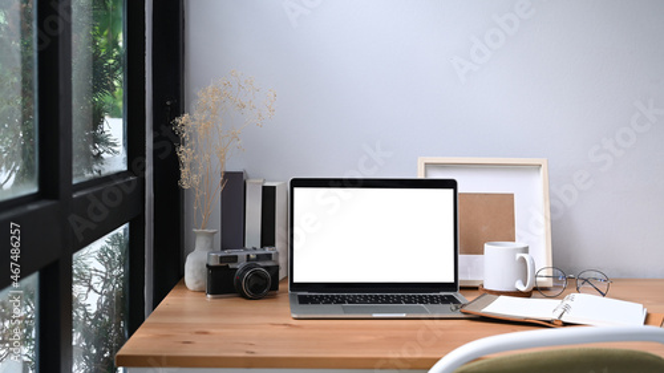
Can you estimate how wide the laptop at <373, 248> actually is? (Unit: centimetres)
30.3
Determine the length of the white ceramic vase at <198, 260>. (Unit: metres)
0.112
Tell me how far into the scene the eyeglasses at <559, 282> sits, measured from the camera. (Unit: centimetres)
198.9
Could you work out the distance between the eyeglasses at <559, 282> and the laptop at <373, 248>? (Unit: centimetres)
39.9
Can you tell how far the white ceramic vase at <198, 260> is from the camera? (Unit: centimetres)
186.9
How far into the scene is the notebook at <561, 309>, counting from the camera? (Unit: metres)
1.694
